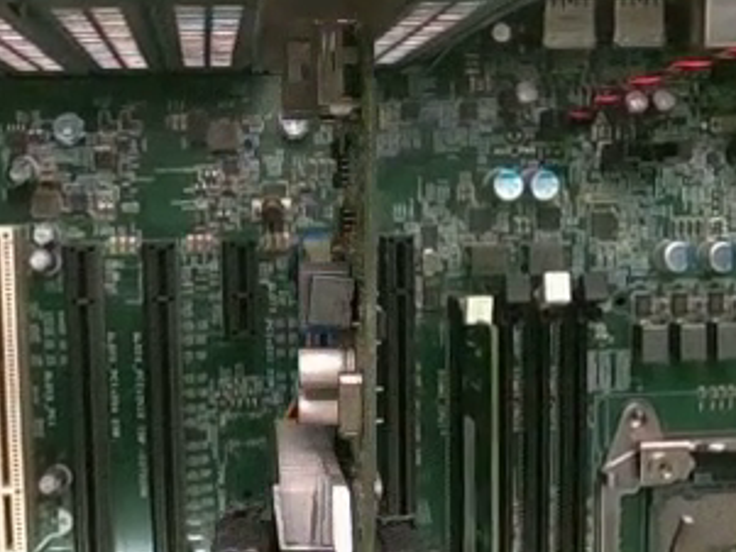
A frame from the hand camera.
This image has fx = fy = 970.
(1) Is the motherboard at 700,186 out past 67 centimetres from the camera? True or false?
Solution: False.
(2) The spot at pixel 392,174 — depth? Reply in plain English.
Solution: Roughly 25.7 centimetres.
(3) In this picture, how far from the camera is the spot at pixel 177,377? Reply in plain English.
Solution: I'd estimate 24.7 centimetres.
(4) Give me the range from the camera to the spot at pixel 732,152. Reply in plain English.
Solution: The depth is 27.1 centimetres.
